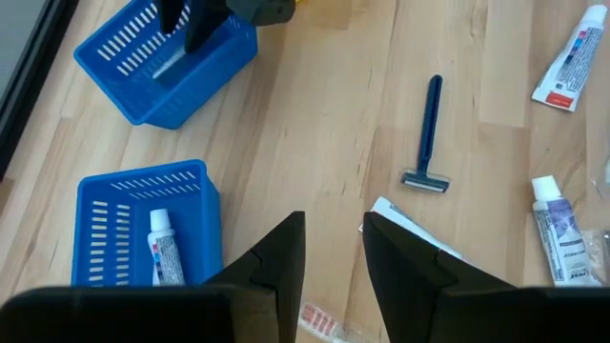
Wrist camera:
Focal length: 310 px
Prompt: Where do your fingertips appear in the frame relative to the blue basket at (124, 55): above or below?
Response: below

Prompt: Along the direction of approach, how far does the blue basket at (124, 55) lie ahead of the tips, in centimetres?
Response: 25.0

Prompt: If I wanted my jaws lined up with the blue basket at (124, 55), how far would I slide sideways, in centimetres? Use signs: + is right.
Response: -20.5

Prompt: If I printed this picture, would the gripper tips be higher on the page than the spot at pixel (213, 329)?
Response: yes

